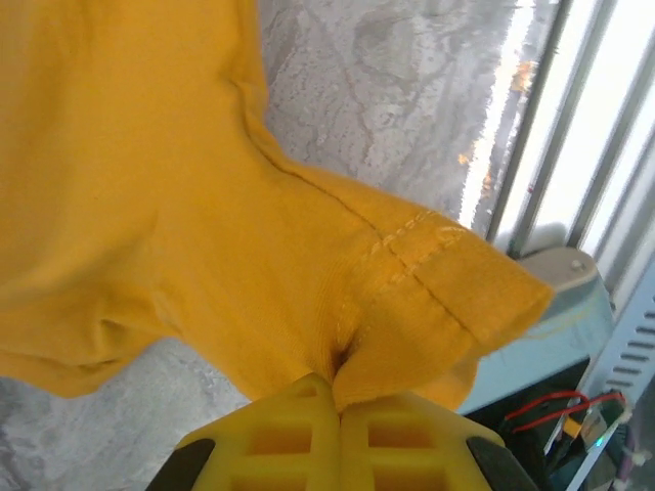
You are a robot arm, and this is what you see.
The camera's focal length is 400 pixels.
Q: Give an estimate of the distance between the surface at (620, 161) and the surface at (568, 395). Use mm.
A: Around 154mm, point to point.
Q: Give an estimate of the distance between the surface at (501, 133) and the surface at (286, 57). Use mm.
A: Around 113mm, point to point.
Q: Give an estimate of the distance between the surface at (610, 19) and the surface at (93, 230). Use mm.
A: Around 277mm, point to point.
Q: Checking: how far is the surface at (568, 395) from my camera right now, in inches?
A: Looks like 10.3in.
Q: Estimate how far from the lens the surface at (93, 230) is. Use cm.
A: Somewhere near 22.3cm.
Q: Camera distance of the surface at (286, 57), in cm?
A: Depth: 19.3cm.
